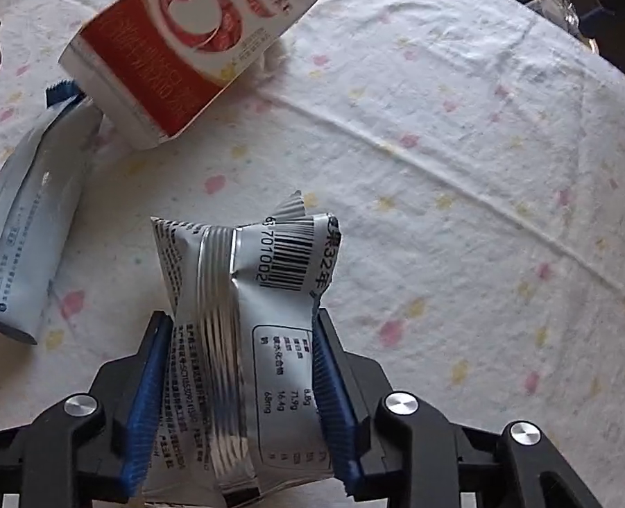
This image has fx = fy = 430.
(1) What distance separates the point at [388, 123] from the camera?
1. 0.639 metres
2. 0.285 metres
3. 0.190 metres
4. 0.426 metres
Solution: 3
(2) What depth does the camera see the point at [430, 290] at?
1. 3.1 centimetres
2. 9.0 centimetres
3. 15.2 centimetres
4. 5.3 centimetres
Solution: 3
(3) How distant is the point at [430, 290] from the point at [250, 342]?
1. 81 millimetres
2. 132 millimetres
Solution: 1
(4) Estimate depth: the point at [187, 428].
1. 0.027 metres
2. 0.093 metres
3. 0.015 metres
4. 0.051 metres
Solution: 2
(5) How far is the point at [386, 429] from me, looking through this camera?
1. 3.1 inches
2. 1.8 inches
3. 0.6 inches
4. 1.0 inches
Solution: 1
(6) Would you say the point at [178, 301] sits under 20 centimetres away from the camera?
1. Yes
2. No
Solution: 1
